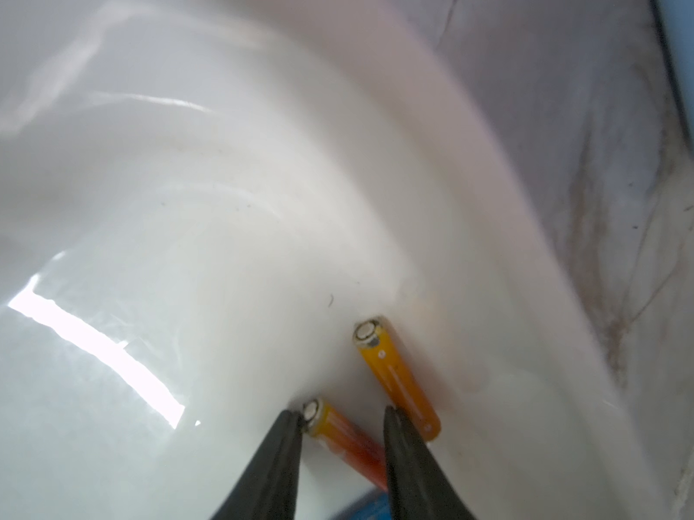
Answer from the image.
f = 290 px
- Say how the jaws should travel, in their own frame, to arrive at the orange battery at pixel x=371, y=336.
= 7 millimetres right, 29 millimetres up, 6 millimetres forward
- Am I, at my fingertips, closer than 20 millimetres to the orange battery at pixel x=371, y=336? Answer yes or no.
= no
